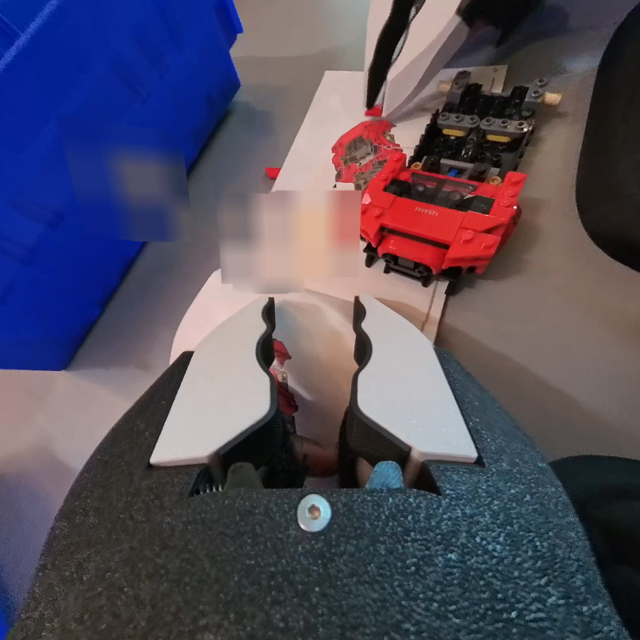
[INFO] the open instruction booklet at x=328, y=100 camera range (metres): 0.214
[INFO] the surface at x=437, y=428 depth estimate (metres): 0.069
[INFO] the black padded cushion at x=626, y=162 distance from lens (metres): 0.129
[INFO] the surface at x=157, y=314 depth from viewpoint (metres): 0.188
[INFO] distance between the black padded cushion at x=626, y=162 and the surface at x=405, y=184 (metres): 0.097
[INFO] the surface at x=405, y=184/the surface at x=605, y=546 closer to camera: surface at x=605, y=546
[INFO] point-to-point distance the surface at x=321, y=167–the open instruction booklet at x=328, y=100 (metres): 0.066
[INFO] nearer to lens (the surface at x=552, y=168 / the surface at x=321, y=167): surface at x=552, y=168
